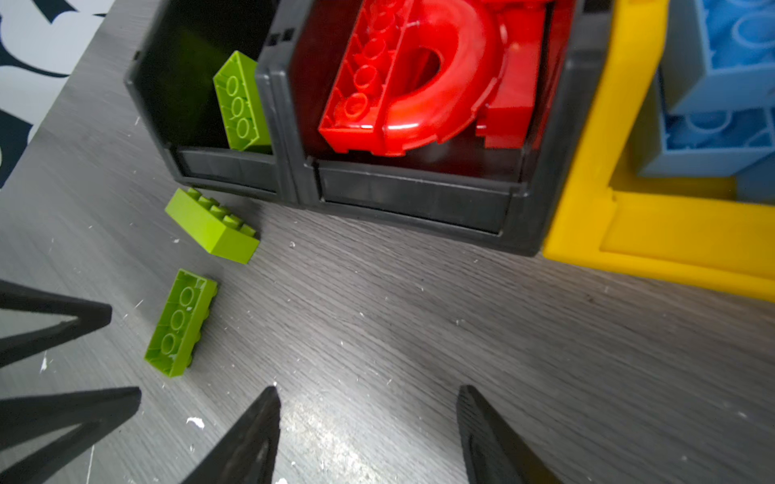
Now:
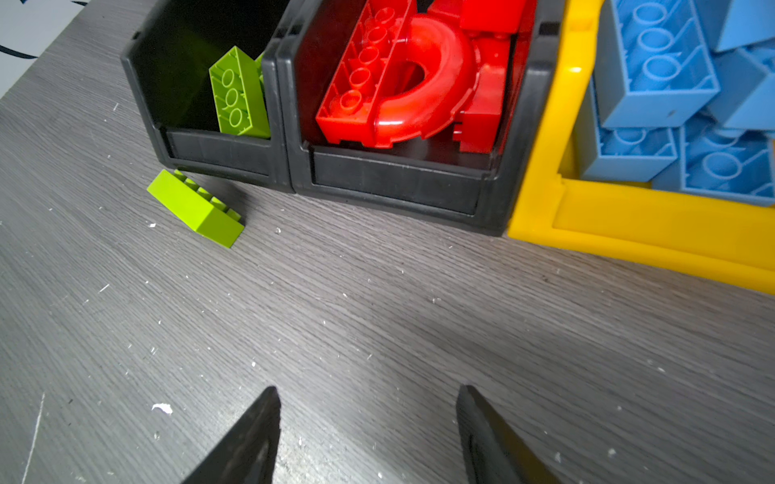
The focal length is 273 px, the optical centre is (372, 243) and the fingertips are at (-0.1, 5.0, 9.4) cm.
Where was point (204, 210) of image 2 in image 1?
[217, 230]
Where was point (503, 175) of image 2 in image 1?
[536, 191]
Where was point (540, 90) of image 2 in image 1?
[585, 89]
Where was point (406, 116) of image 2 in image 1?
[419, 118]
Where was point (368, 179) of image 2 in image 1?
[378, 195]
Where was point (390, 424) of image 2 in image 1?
[412, 455]
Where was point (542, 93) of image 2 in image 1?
[587, 92]
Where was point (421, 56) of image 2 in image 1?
[436, 41]
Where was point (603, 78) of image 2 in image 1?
[673, 53]
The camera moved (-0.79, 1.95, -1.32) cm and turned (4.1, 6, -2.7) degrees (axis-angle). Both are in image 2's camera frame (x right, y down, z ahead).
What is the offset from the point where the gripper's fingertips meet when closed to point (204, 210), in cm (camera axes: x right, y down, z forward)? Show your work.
Same point in image 1: (217, 230)
Lens distortion: small
Without the rotation = (217, 230) rotated by (-4.1, -6, 2.7) degrees = (177, 241)
Disparity in y = 241 - 210 = 31 px
Pixels from centre = 241 - 243 = -2 px
Depth = (focal length × move down - pixels from centre × move ahead) / disparity = (273 × 1.95 - (-2) × (-1.32)) / 31 = (532.35 - 2.64) / 31 = 529.71 / 31 = 17.1 cm
Right of the camera = (x - centre x) × depth / focal length = (204 - 372) × 17.1 / 273 = -10.5 cm
Down from the camera = (y - centre y) × depth / focal length = (210 - 243) × 17.1 / 273 = -2.1 cm
From the fingertips = (right, down, depth) - fingertips = (-10.5, -2.1, 17.1) - (-0.1, 5.0, 9.4) = (-10.4, -7.1, 7.7) cm
Would the fingertips close on that exact spot? no
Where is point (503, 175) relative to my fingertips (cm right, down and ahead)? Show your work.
Same point in image 1: (536, 191)
Lens distortion: small
Without the rotation = (536, 191) rotated by (-4.1, -6, 2.7) degrees = (500, 220)
Disparity in y = 220 - 175 = 45 px
Pixels from centre = 220 - 243 = -23 px
Depth = (focal length × move down - pixels from centre × move ahead) / disparity = (273 × 1.95 - (-23) × (-1.32)) / 45 = (532.35 - 30.36) / 45 = 501.99 / 45 = 11.2 cm
Right of the camera ≈ 5.4 cm
Down from the camera ≈ -2.6 cm
From the fingertips = (right, down, depth) - fingertips = (5.4, -2.6, 11.2) - (-0.1, 5.0, 9.4) = (5.5, -7.6, 1.8) cm
Would the fingertips close on that exact spot? no
